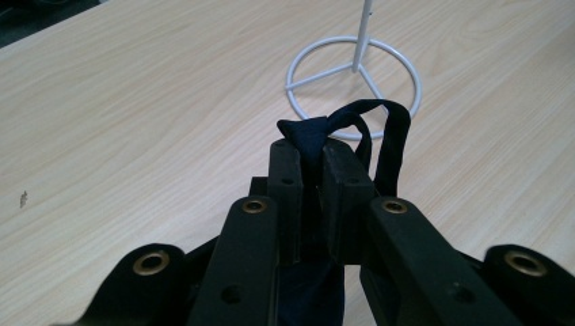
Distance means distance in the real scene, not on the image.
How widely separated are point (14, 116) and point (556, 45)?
590 millimetres

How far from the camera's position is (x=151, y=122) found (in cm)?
29.5

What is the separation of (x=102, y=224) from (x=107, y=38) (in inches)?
9.29

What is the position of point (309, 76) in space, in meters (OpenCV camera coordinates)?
(0.022, -0.088, 0.299)

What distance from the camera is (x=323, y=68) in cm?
32.1

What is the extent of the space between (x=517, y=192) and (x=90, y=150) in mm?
391

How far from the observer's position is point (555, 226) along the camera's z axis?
23.7 cm

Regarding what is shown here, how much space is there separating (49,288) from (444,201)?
32.5cm

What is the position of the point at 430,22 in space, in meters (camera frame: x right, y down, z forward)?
(0.171, -0.168, 0.350)

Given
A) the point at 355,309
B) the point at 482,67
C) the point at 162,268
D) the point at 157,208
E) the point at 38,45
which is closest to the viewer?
the point at 162,268

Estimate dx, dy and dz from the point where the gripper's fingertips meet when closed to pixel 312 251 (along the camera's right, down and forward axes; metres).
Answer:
(0.001, 0.036, 0.013)

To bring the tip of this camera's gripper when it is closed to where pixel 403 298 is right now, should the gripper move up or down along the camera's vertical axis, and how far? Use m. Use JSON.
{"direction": "down", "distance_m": 0.024}

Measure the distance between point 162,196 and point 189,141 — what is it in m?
0.058

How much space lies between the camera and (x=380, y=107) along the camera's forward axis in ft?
0.963

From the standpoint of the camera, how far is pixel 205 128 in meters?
0.289

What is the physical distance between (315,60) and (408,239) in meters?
0.294

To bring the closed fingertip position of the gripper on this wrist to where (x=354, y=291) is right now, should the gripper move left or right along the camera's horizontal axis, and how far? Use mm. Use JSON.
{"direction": "right", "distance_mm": 40}

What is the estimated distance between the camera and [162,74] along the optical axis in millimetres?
324

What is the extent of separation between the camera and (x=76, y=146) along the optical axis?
28.5 centimetres

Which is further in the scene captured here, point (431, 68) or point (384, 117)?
point (431, 68)

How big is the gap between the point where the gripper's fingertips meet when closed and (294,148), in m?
0.011

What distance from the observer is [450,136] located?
0.913 ft

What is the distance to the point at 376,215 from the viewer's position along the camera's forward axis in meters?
0.073

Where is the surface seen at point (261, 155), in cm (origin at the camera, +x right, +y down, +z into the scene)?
(-2.5, -0.7, 27.4)

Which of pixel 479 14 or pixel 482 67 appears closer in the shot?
pixel 482 67

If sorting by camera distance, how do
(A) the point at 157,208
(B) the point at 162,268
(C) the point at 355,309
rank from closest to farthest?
1. (B) the point at 162,268
2. (C) the point at 355,309
3. (A) the point at 157,208

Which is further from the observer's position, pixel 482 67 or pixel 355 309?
pixel 482 67
